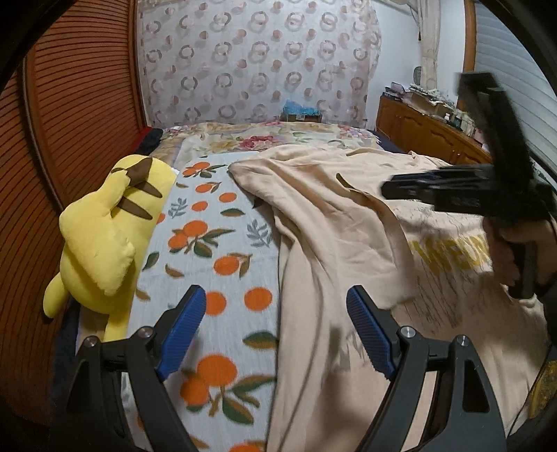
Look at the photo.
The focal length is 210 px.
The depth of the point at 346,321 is 140 mm.
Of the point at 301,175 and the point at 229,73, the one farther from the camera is the point at 229,73.
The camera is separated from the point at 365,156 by 336 mm.
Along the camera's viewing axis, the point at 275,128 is 1213 mm out.
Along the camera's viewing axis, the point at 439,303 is 145 mm out.
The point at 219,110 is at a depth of 1737 mm.
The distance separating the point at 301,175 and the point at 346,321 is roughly 185 mm.
